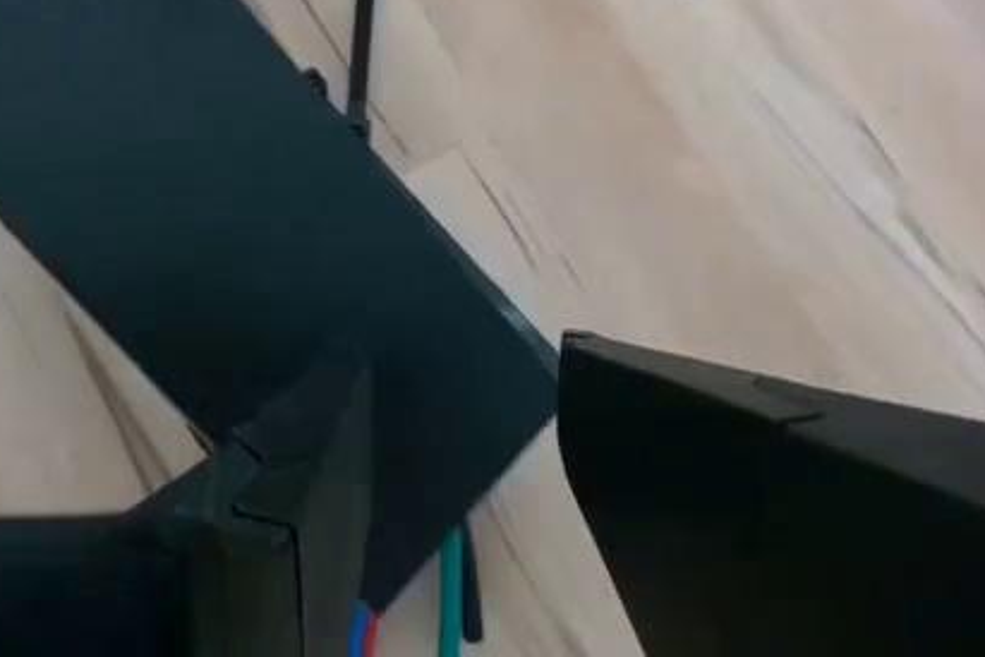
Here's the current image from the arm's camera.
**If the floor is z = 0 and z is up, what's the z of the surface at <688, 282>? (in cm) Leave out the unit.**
0.0

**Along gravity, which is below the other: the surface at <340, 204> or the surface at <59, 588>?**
surface at <340, 204>

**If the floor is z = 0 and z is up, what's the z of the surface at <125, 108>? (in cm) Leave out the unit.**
7.8

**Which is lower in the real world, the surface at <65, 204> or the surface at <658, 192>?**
surface at <658, 192>

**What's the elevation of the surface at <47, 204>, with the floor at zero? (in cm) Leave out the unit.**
7.5

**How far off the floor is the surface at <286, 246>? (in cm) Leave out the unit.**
7.1

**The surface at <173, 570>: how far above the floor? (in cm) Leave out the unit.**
14.7

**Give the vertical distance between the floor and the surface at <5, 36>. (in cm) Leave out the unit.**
8.2

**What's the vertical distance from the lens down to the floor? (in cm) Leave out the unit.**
18.7

